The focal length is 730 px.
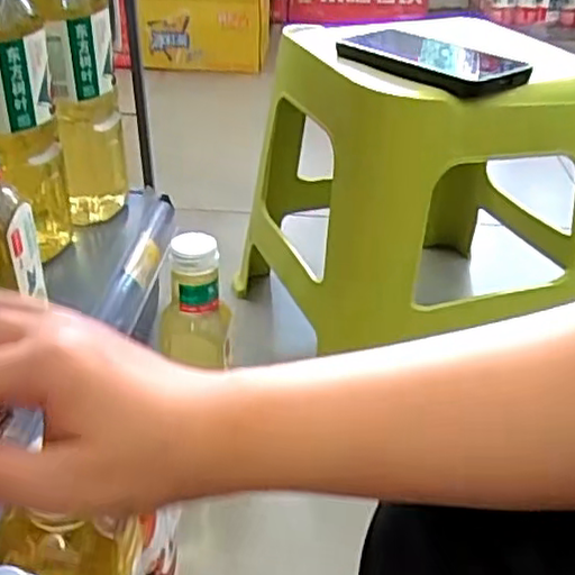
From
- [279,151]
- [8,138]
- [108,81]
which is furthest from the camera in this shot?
[279,151]

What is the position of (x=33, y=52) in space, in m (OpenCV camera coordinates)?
(-0.202, -0.187, 0.569)

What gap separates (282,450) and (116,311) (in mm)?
398

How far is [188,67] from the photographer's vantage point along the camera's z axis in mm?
1547

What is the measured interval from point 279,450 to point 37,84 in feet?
1.392

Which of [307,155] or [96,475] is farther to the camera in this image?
[307,155]

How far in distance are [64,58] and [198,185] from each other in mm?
650

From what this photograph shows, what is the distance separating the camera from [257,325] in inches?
34.07

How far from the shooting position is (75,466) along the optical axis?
264 millimetres

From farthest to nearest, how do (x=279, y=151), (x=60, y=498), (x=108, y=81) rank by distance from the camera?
(x=279, y=151)
(x=108, y=81)
(x=60, y=498)

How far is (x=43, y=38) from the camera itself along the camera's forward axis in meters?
0.583

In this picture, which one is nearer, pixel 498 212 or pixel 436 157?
pixel 436 157

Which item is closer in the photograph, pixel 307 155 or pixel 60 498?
pixel 60 498

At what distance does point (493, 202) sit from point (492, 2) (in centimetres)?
120.9

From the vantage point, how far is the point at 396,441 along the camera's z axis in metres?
0.291

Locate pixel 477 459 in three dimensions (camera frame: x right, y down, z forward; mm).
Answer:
(74, 67, 290)

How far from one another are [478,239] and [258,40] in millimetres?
682

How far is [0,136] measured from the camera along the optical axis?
579mm

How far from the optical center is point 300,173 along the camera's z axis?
854 millimetres

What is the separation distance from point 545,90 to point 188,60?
3.521 ft

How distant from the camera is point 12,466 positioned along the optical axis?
26.0 centimetres

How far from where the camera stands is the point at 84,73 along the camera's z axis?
633 mm

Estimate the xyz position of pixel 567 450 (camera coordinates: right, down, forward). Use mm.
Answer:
(107, 63, 287)
